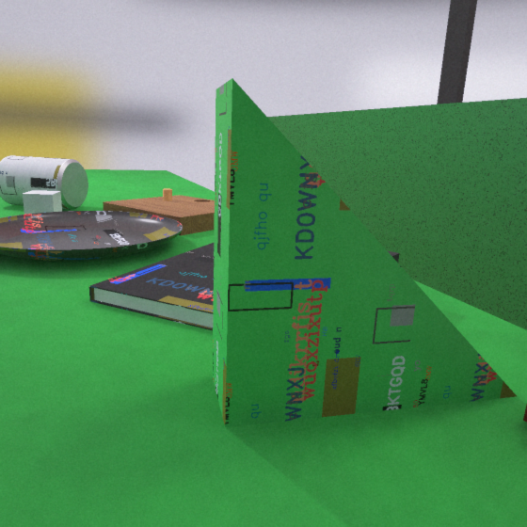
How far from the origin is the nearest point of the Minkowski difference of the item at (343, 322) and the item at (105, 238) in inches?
8.2
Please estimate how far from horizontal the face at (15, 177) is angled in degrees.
76
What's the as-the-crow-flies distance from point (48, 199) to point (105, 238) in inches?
5.6
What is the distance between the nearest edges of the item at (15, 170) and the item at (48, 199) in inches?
1.5
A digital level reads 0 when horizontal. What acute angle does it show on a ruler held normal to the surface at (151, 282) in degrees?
90
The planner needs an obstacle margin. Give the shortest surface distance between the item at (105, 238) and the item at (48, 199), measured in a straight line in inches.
1.4
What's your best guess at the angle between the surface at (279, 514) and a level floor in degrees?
0
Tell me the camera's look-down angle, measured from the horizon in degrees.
15
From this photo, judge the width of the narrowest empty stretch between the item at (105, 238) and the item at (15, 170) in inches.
4.4
